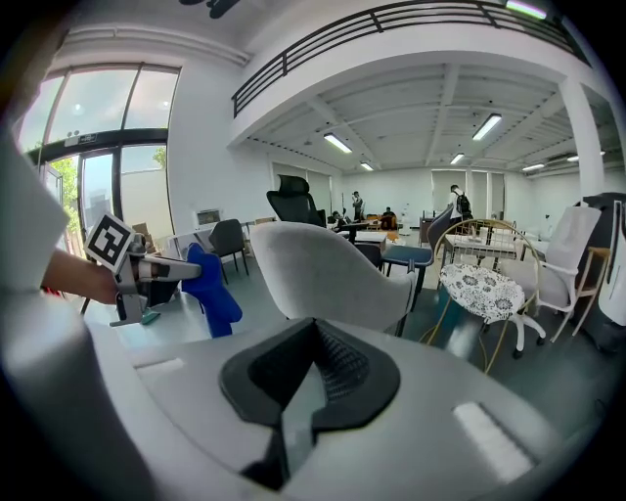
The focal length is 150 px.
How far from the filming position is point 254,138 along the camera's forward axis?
2.81 metres

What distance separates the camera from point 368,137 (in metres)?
3.10

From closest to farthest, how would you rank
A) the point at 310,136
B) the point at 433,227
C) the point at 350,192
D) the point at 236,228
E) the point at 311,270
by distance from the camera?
the point at 311,270
the point at 433,227
the point at 236,228
the point at 310,136
the point at 350,192

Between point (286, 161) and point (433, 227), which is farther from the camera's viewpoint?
point (286, 161)

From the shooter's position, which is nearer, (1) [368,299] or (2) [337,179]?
(1) [368,299]

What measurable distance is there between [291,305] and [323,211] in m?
4.45

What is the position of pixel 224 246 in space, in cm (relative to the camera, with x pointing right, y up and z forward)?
(-108.3, 2.4, 161.7)

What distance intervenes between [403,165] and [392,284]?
18.834ft

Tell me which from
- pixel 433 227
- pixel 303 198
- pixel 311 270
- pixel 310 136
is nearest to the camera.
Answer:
pixel 311 270

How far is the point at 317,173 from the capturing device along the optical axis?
504.2 centimetres

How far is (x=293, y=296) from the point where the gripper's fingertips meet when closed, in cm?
20.4

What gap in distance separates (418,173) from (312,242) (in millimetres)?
5858

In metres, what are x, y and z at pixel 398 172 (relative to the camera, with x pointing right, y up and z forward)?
(2.915, 2.622, 4.415)

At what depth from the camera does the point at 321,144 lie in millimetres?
3534

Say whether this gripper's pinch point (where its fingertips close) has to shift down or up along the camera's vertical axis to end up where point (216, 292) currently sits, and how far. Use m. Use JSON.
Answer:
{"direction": "down", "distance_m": 0.031}

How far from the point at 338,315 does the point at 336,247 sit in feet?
0.52

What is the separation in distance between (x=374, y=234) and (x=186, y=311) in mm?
2265

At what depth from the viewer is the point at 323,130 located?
2530 mm

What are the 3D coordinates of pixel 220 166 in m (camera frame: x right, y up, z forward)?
(-1.879, 1.625, 2.446)

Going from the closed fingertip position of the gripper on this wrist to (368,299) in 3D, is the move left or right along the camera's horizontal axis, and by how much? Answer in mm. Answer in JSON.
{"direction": "right", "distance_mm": 113}

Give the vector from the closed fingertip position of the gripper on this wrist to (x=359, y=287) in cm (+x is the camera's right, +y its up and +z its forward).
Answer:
(8.9, -1.9, 15.4)

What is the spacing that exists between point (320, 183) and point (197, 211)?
4.44 meters

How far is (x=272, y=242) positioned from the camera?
25.8cm

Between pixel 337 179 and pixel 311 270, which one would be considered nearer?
pixel 311 270

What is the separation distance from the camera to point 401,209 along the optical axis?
466.5cm

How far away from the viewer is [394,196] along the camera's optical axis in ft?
15.26

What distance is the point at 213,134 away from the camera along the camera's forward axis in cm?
214.2
